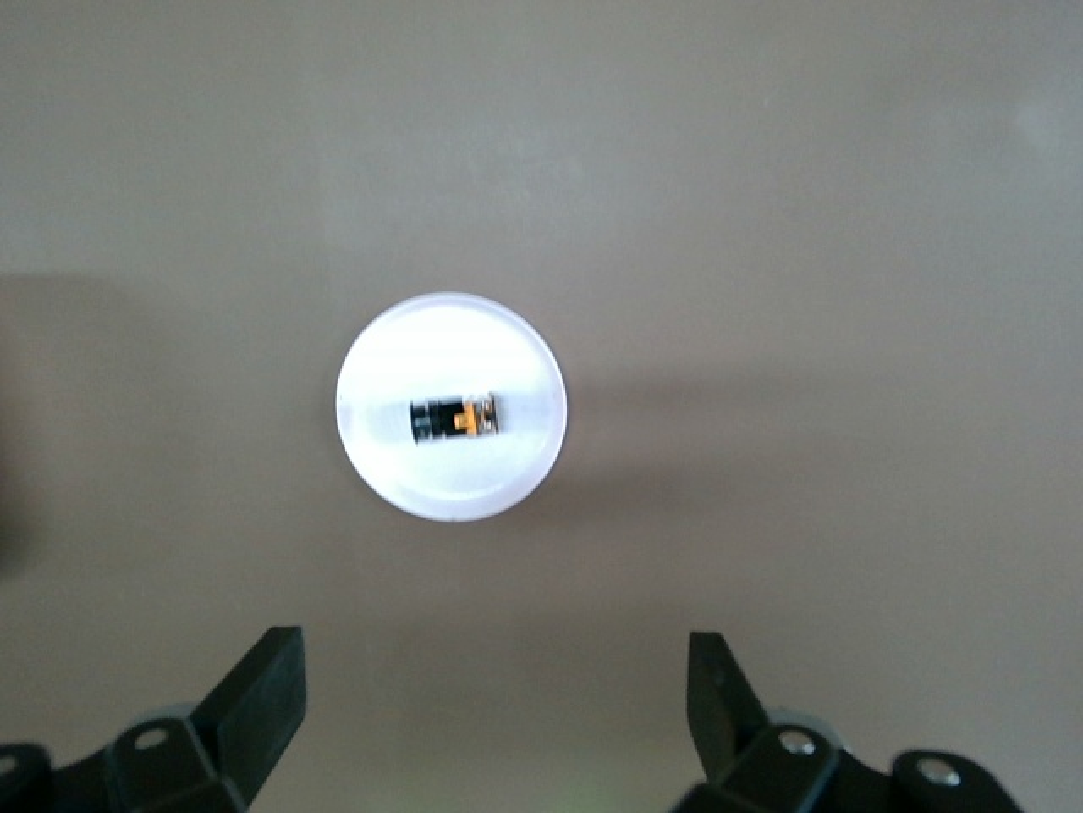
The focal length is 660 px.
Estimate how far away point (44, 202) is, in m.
0.508
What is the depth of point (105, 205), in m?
0.510
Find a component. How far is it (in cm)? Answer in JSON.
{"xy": [457, 415], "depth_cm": 51.4}
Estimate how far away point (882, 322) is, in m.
0.536
